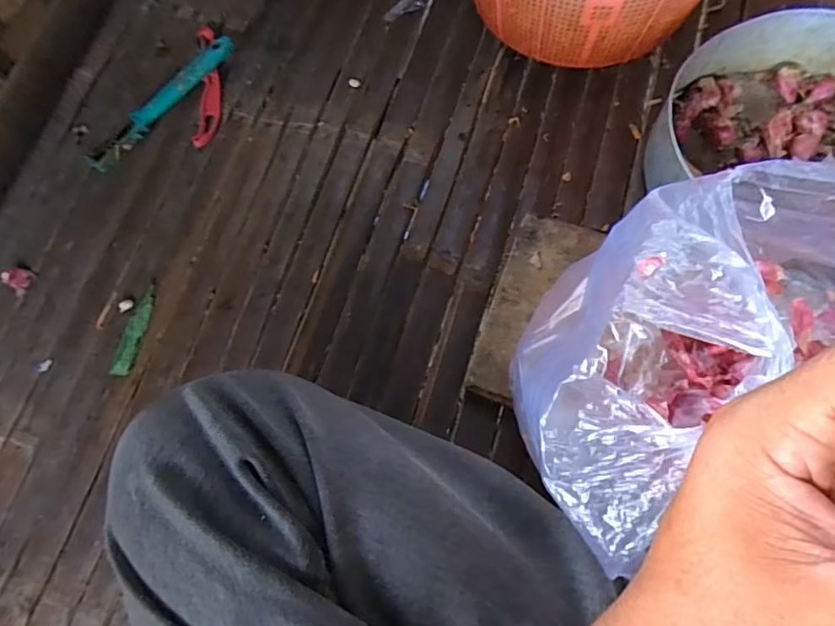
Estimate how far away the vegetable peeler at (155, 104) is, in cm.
50.4
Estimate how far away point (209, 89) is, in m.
0.51
